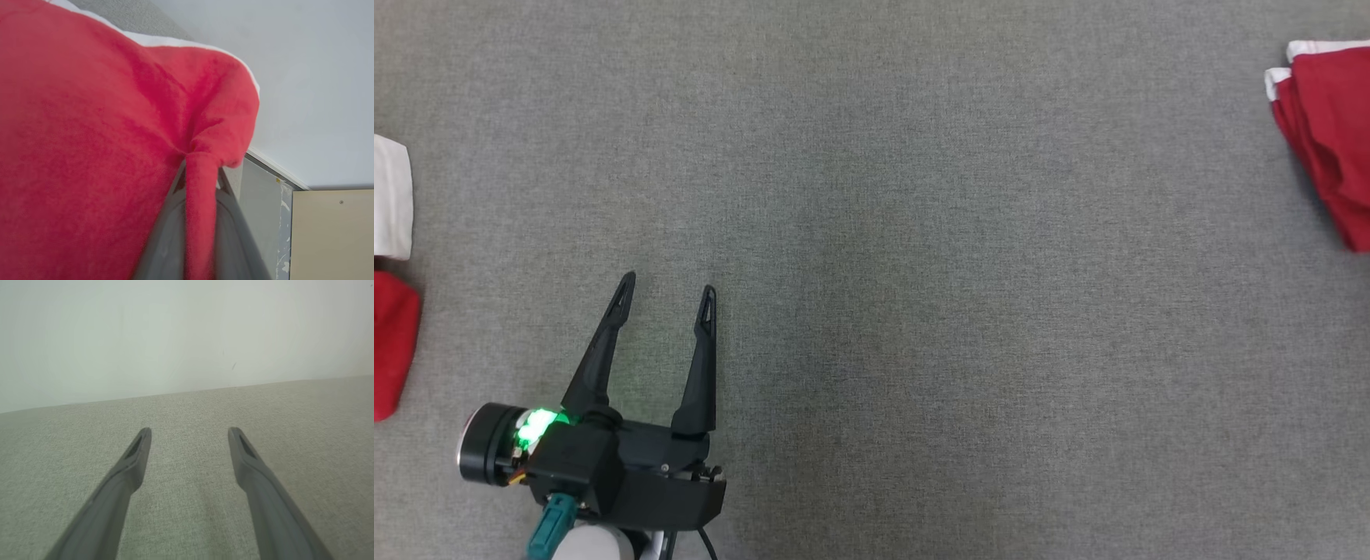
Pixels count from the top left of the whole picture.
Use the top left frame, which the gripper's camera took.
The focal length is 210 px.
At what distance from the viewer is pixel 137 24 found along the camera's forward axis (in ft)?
0.615

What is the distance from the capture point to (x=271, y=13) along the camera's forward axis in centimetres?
30.0

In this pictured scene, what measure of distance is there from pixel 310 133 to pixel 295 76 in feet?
0.652

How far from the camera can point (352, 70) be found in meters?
0.333

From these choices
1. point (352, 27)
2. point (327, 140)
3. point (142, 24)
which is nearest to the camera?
point (142, 24)

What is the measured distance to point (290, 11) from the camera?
28.9 centimetres

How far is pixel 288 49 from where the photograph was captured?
0.337 metres

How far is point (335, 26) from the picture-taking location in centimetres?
28.7

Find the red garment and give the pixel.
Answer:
[63, 150]

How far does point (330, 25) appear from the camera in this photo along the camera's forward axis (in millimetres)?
288

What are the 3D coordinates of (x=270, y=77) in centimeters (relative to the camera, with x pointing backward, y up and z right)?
(-39.3, 12.2, 16.1)

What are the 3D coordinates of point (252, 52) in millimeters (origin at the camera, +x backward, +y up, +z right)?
(-360, 152, 115)

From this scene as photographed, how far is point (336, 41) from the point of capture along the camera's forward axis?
0.304m

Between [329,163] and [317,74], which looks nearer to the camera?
[317,74]

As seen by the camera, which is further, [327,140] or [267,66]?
[327,140]

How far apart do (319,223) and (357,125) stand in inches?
17.00

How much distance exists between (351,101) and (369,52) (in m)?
0.112

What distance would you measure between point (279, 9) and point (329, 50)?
4.29 inches
